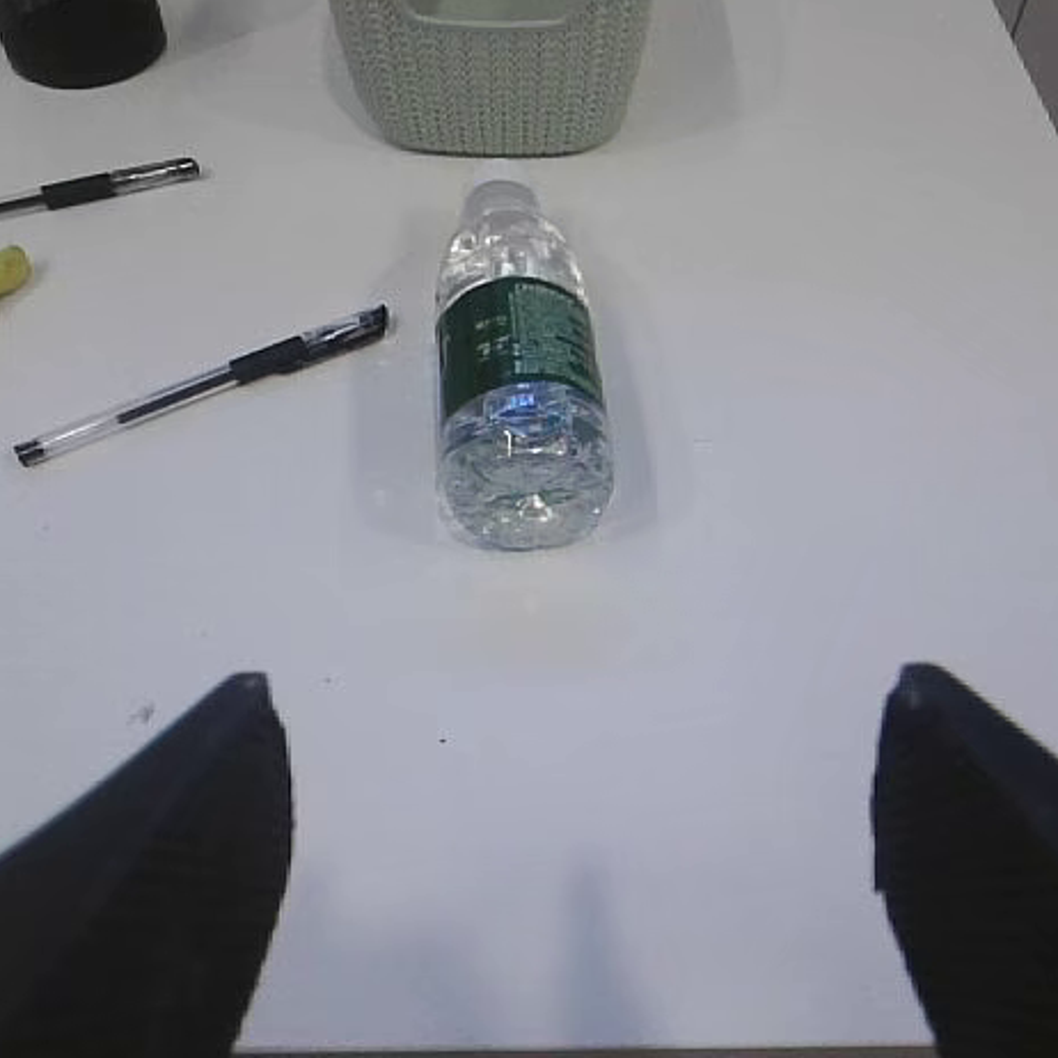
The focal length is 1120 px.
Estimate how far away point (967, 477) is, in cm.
42.7
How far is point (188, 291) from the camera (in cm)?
48.0
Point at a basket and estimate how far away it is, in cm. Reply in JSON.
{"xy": [484, 60], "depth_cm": 49.6}
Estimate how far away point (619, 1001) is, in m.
0.31
